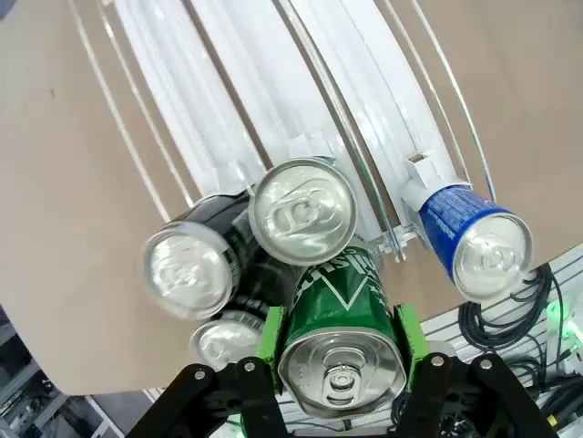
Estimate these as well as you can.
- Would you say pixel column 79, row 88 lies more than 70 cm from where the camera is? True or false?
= False
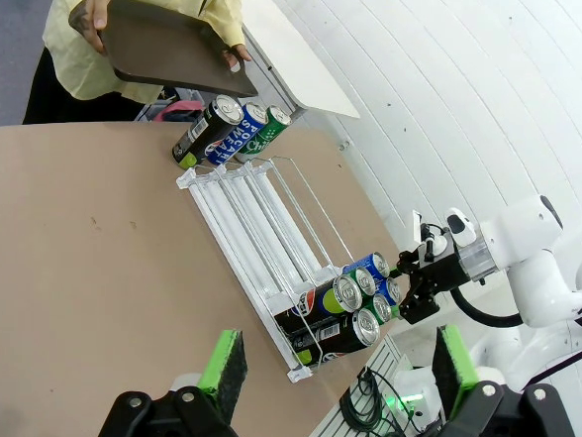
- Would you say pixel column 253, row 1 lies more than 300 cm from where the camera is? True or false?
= False
